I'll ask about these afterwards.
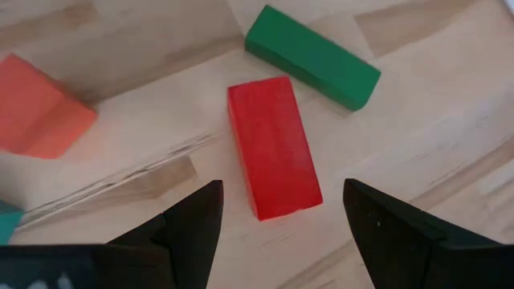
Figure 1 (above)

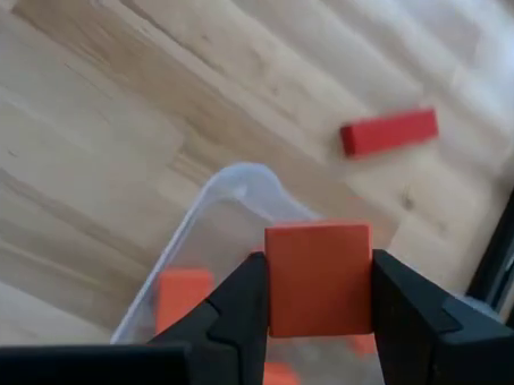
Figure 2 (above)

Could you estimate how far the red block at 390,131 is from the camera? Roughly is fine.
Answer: 11 inches
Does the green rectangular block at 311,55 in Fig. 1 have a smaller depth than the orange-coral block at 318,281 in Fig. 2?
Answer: no
